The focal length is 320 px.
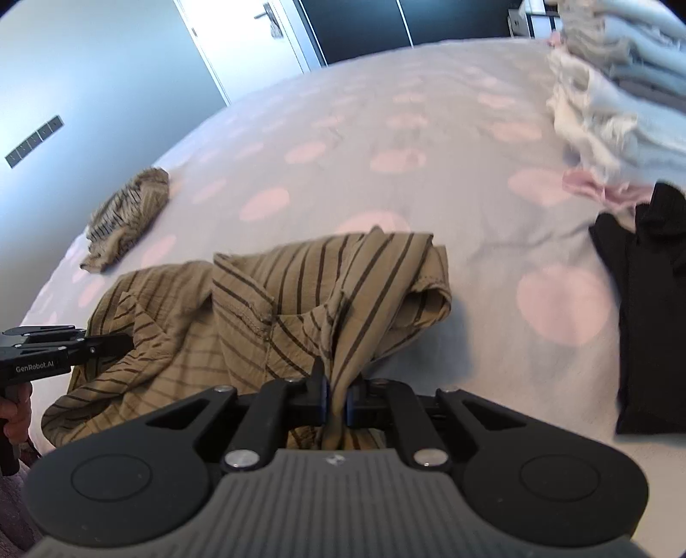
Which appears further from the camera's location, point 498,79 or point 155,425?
point 498,79

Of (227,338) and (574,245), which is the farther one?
(574,245)

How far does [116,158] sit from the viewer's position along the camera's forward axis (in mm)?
1574

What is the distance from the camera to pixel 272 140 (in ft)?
2.042

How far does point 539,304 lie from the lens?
18.6 cm

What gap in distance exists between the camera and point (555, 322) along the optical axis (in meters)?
0.172

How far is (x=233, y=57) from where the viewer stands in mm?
2116

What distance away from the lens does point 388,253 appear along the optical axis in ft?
0.506

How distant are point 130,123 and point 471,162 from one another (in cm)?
222.4

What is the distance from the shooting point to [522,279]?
203 millimetres

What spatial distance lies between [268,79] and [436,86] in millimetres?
2262

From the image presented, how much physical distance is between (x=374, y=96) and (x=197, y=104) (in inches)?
87.81

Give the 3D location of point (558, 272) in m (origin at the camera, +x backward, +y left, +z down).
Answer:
(-0.195, -0.161, -0.013)

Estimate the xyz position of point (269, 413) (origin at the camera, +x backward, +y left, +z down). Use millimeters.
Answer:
(-74, 16, 30)

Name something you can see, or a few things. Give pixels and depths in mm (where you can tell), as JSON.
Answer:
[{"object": "shirt", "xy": [257, 301], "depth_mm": 162}, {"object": "black garment", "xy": [648, 309]}]

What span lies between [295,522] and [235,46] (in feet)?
9.778

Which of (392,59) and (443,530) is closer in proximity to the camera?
(443,530)

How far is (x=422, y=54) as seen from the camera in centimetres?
93.4
